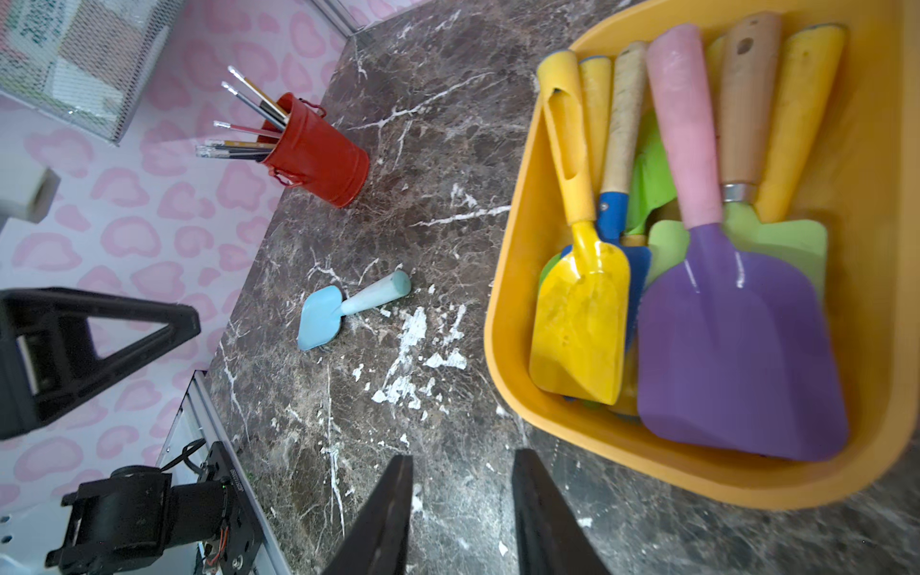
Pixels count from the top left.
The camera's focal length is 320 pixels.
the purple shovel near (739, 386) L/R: Right
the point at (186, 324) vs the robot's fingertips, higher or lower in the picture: Higher
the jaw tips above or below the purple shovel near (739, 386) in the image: Below
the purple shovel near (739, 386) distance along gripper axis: 1.9 inches
